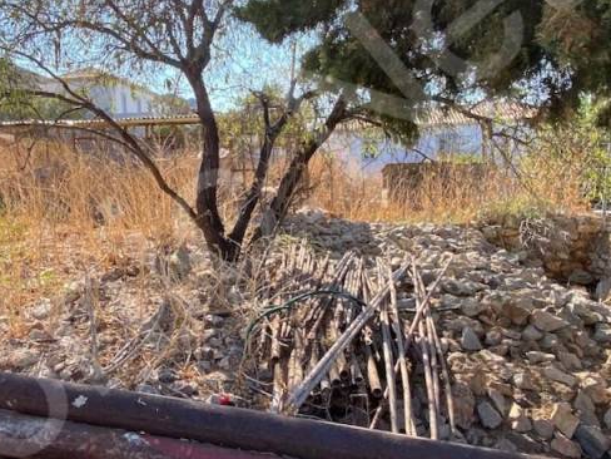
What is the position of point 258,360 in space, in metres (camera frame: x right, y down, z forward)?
(-0.27, 0.70, 3.27)

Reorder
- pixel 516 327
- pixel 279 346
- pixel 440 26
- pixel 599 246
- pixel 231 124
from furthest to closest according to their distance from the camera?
pixel 599 246, pixel 231 124, pixel 516 327, pixel 279 346, pixel 440 26

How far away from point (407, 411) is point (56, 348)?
6.41ft

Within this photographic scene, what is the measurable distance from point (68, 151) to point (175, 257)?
162cm

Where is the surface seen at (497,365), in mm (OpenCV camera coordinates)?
(1013, 721, 3362)

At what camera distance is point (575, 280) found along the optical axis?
24.8 feet

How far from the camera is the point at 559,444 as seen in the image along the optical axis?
3009 millimetres

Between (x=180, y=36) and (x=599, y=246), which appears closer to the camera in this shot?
(x=180, y=36)

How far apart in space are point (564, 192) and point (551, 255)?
1048 millimetres

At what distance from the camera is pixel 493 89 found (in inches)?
102

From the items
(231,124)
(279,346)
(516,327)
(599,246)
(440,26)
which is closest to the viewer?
(440,26)

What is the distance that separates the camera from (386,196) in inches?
294

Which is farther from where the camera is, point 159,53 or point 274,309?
point 159,53

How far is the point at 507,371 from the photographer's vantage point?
3.31 m

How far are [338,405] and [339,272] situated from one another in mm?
1279

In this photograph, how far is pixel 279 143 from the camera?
470cm

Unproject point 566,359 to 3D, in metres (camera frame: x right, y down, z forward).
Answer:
(1.47, 0.73, 3.62)

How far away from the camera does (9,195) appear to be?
5411 mm

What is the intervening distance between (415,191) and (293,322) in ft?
14.4

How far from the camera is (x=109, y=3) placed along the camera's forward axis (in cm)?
369

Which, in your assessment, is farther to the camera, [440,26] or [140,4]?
[140,4]

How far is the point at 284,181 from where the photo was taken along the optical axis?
4.62 metres

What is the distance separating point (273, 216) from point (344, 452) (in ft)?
11.9
